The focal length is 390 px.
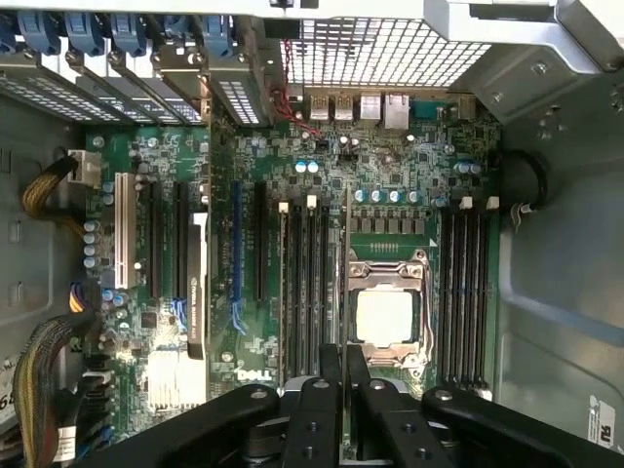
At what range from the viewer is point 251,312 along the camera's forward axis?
0.299 metres

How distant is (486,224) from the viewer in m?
0.297

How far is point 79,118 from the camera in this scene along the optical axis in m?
0.272

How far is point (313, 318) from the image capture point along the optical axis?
11.67 inches

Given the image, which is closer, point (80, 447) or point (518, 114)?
point (518, 114)

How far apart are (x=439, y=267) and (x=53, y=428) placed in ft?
0.925

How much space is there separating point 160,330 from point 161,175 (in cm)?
12.0

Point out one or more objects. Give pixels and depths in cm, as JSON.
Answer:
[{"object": "ram", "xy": [325, 263], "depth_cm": 29.3}, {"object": "CPU", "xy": [387, 316], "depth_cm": 29.4}]

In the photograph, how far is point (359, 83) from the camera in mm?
255

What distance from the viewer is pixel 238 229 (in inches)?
11.60

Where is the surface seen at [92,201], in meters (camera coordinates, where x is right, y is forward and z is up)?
(-0.168, 0.292, 0.029)

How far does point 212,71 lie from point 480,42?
124mm

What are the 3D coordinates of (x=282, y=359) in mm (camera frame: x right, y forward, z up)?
(-22, 294, -93)

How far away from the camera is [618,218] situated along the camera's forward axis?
0.184 meters

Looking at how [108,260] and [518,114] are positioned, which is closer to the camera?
[518,114]

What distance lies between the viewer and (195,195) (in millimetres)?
295

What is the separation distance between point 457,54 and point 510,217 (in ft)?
0.456

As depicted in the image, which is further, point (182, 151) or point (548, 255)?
point (182, 151)
